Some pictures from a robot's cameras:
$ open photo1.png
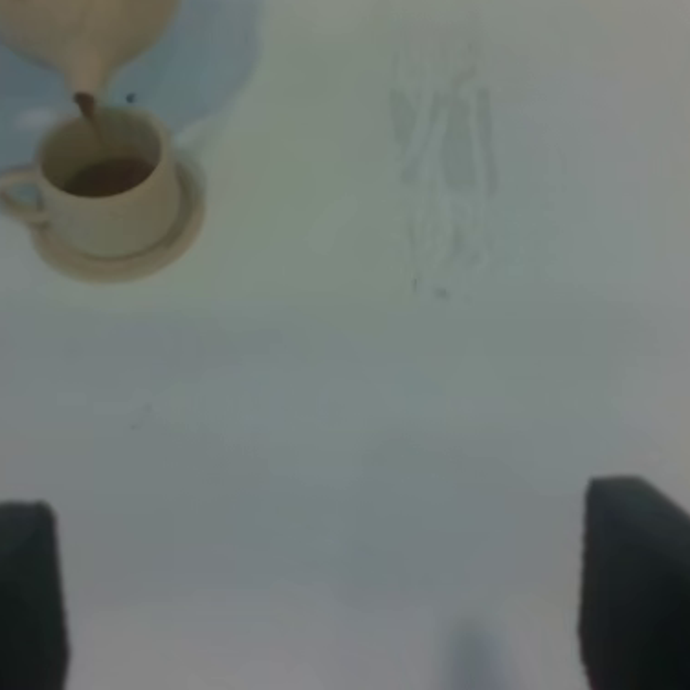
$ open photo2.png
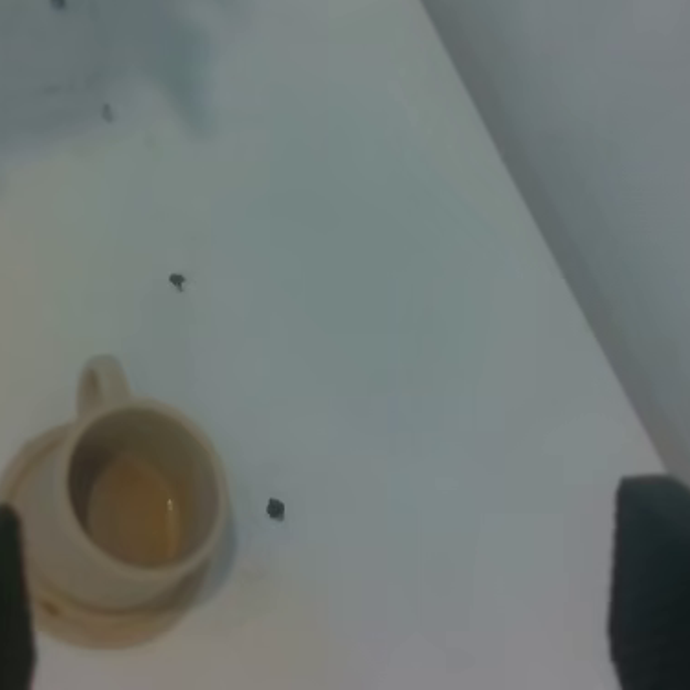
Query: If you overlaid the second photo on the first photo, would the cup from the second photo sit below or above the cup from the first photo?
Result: Below
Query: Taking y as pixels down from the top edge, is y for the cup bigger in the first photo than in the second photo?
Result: No
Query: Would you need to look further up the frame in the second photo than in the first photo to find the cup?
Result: No
